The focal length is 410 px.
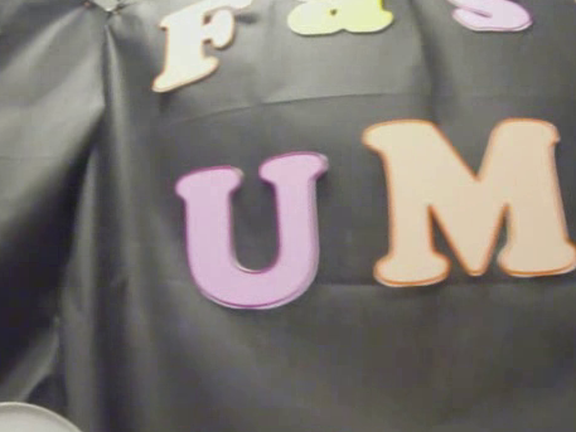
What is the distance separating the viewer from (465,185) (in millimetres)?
633

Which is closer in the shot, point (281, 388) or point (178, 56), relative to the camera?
point (281, 388)

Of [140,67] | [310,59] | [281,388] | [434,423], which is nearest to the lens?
[434,423]

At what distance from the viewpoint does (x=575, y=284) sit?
0.530m

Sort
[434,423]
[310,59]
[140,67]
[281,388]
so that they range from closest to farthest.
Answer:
[434,423]
[281,388]
[310,59]
[140,67]

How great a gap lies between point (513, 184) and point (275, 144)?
0.438 metres

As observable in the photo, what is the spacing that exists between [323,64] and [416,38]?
211mm

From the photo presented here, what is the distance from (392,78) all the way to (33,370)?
94.2cm

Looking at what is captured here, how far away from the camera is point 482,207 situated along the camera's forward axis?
2.018ft

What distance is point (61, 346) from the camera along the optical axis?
66.5 centimetres

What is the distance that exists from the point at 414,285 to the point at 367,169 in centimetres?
23.9

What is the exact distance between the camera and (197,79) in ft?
2.852

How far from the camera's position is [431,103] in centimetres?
69.3

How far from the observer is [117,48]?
98.1 cm

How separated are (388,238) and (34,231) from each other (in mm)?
666

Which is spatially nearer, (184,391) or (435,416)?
(435,416)

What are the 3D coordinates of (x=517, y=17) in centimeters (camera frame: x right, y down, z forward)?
(50.9, -53.9, 69.5)

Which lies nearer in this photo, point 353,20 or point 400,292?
point 400,292

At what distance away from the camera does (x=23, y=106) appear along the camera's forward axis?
0.739m

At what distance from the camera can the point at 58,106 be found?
80.6cm

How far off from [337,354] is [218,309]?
23.5 cm

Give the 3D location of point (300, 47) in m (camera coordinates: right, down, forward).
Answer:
(0.028, -0.425, 0.814)

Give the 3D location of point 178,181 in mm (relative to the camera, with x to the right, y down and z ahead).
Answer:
(-224, -84, 815)
